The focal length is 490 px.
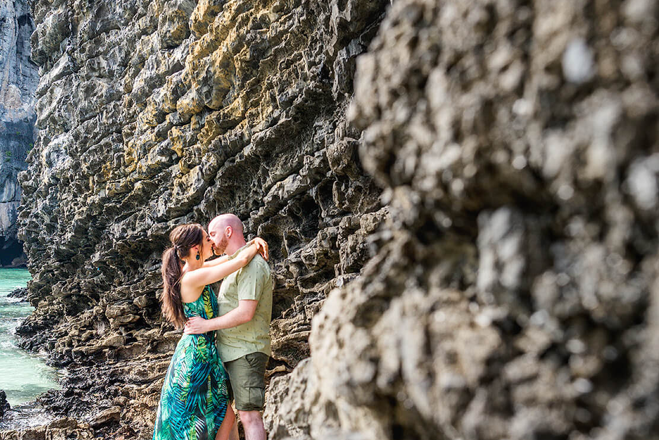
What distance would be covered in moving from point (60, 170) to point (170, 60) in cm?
557

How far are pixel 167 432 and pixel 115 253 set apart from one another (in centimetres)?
752

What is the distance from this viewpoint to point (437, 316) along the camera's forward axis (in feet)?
4.33

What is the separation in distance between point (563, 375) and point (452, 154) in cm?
60

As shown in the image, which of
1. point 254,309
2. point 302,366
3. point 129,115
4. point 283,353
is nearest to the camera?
point 302,366

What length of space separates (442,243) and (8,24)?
5179 centimetres

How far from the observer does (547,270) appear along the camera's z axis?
3.60 ft

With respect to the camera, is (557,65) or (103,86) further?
(103,86)

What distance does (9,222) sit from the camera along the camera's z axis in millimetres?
46348

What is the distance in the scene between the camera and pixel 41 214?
46.8 ft

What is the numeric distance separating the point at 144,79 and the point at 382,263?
883 cm

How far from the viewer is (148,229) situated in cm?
941

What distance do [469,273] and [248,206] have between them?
19.6 feet

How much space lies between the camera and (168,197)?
8.89 metres

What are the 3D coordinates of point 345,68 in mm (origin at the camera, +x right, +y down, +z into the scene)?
(187, -1554, 5184)

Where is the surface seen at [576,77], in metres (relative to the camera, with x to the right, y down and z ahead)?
(0.51, -0.29, 1.00)

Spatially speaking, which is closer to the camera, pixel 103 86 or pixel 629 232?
pixel 629 232

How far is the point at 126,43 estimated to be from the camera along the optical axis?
10406 millimetres

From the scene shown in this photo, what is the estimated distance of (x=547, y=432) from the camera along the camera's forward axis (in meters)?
1.00

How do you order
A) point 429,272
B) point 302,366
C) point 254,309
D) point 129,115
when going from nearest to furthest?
point 429,272
point 302,366
point 254,309
point 129,115

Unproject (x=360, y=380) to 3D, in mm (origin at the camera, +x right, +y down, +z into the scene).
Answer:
(99, 495, 1469)

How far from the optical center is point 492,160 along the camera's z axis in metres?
1.18

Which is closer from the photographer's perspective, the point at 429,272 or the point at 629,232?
the point at 629,232
